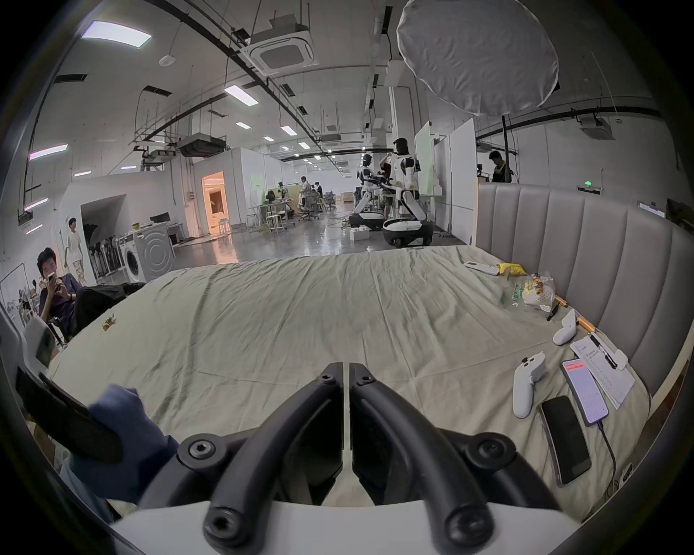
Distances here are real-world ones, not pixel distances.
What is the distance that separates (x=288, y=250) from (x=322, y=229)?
5.352ft

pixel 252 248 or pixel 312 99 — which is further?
pixel 312 99

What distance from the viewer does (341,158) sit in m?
6.274

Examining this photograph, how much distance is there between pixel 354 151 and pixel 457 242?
523.3 centimetres

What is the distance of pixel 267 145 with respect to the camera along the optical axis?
20.423ft

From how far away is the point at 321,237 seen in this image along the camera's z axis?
4094 mm

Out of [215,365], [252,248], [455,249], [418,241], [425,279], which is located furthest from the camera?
[252,248]

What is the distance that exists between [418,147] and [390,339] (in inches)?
179.99

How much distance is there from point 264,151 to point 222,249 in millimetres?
4510

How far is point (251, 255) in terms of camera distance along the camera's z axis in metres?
3.442

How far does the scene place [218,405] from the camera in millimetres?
264

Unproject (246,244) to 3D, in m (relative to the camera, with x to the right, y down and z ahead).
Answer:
(-2.338, -0.787, 4.372)

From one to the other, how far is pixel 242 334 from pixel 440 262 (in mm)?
770

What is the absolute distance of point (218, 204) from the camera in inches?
239.59

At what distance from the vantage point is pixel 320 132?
247.32 inches

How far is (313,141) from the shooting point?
6.307 m

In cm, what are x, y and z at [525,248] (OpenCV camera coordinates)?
(69.1, -11.3, 59.3)

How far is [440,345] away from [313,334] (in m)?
0.279

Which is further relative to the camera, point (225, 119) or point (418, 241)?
point (225, 119)

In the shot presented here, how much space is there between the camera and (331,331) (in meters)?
0.462

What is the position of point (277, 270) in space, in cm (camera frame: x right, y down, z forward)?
(-30.7, -3.3, 87.5)

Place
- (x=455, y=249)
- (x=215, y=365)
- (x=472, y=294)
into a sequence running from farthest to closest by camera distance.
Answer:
(x=455, y=249) > (x=472, y=294) > (x=215, y=365)

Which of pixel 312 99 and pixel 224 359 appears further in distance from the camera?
pixel 312 99
